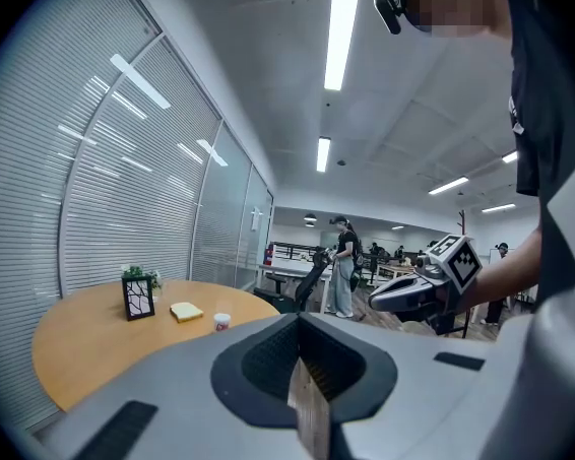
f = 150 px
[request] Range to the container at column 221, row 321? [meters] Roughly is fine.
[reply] The depth is 0.4 meters.
